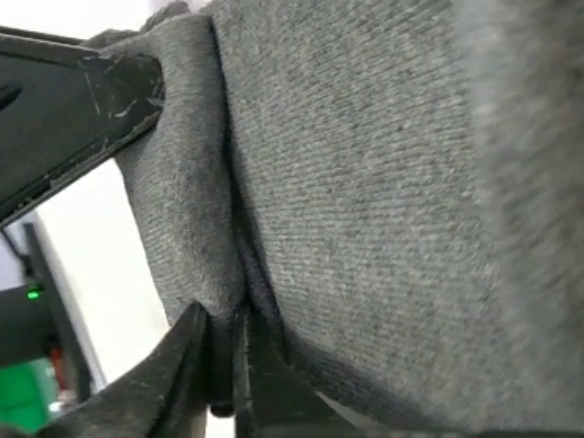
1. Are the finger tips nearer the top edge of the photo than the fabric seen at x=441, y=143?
no
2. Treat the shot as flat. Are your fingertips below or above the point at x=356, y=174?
below
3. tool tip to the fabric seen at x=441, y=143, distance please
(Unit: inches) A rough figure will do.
3
